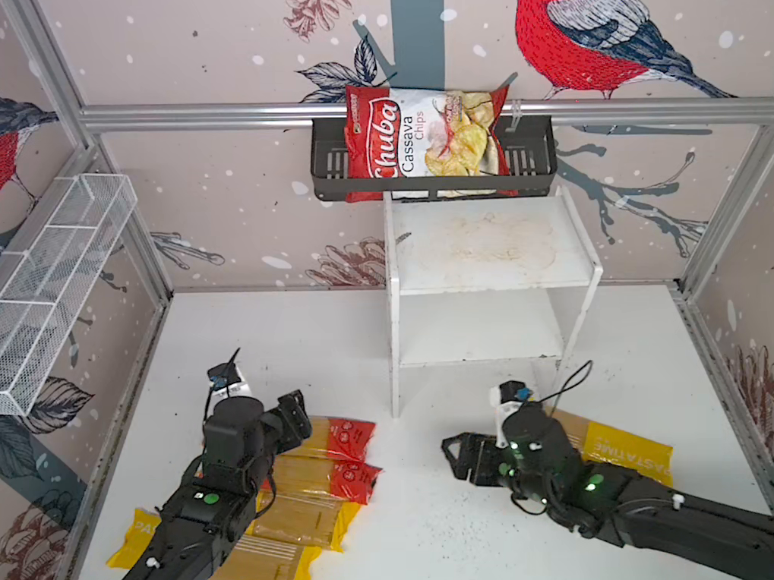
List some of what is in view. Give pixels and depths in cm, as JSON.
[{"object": "white two-tier shelf", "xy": [503, 282], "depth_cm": 78.2}, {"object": "red cassava chips bag", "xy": [390, 131], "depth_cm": 88.1}, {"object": "white wire mesh basket", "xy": [48, 282], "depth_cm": 81.7}]
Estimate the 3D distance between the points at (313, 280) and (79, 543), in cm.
67.5
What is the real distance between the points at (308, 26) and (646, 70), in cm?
56.2
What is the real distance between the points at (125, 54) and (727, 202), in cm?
113.3
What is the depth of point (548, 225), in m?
0.857
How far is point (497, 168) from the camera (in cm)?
89.3
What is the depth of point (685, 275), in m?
1.252
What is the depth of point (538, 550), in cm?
86.8
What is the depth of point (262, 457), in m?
0.656
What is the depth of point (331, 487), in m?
0.900
